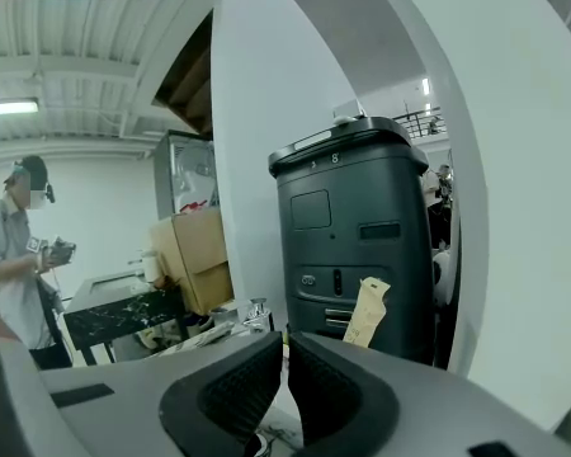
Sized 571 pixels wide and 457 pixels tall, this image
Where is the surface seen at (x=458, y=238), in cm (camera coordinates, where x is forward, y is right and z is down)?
(66.2, 75.3, 3.6)

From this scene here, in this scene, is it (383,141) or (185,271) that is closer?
(383,141)

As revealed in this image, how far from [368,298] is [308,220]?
1.503ft

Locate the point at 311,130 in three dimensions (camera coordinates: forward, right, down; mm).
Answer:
(1377, 198, -757)

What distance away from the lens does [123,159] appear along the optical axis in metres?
2.470

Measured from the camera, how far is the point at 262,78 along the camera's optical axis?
0.996m

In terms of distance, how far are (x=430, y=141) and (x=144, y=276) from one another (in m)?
6.308

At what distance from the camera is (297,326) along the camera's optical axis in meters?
0.730

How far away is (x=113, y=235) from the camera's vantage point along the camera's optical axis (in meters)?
2.337

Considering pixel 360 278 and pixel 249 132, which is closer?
pixel 360 278

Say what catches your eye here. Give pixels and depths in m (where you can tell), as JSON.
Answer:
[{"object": "person", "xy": [9, 250]}, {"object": "dark bin", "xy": [357, 238], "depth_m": 0.557}]

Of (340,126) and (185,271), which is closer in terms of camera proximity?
(340,126)

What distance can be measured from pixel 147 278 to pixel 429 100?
697.1 centimetres

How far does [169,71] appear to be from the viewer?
1.463m

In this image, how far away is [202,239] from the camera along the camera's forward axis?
0.793 metres

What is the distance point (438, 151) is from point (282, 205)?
5744 millimetres

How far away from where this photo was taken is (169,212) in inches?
56.96

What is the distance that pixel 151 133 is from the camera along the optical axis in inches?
85.91
